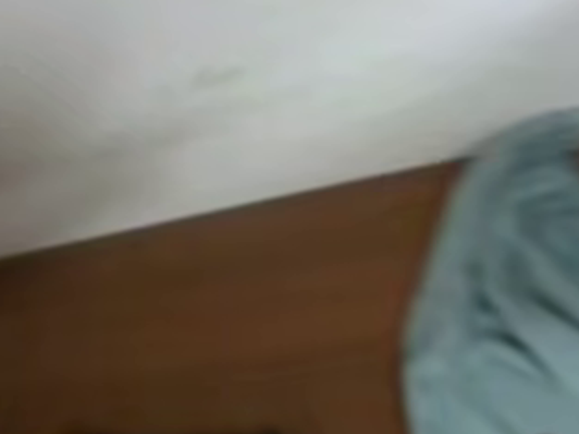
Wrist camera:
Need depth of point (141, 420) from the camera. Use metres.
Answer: Looks like 0.509 metres.
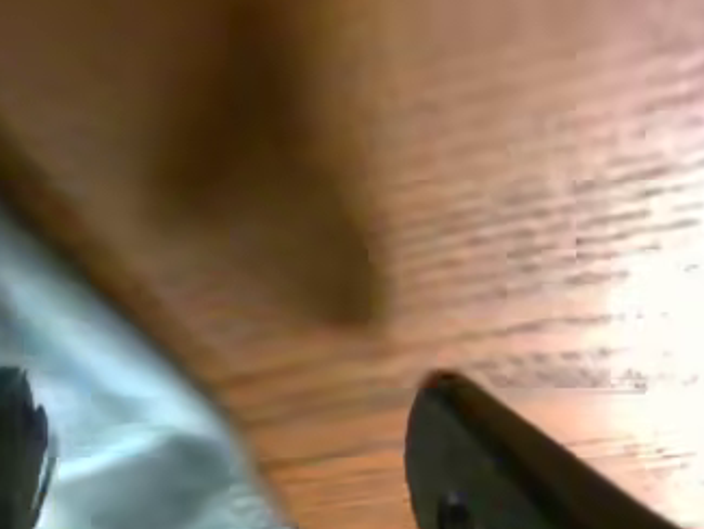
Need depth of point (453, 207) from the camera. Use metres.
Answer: Looks like 0.102 metres.
